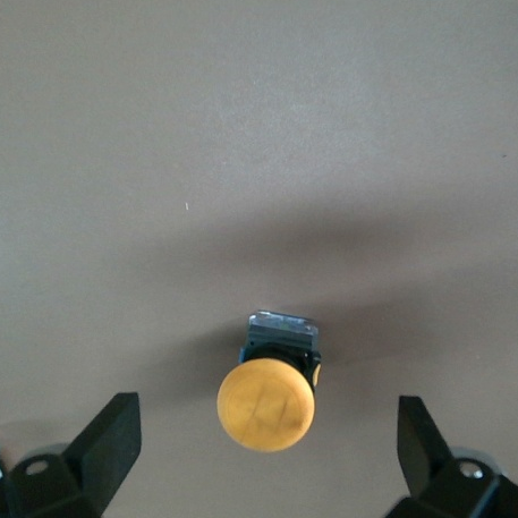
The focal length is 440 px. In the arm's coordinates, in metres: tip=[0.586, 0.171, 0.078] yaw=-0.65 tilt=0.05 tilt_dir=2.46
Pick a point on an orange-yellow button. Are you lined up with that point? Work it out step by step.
Orange-yellow button: pixel (265, 402)
Spot straight below the gripper: (275, 398)
Error right in the picture ≈ -0.004 m
Error up in the picture ≈ -0.002 m
Picture right, in the arm's axes = (cos(yaw), sin(yaw)) = (cos(-0.65), sin(-0.65)) = (0.796, -0.605)
Picture up, in the arm's axes = (-sin(yaw), cos(yaw)) = (0.605, 0.796)
Move = error right * picture right + error up * picture up = -0.004 * (0.796, -0.605) + (-0.002) * (0.605, 0.796) = (-0.004, 0.001) m
Target = tip + move = (0.586, 0.171) + (-0.004, 0.001) = (0.582, 0.172) m
Distance to move = sqrt((-0.004)^2 + 0.001^2) = 0.004 m
Lined up (within 0.02 m)? 0.004 < 0.02, so yes
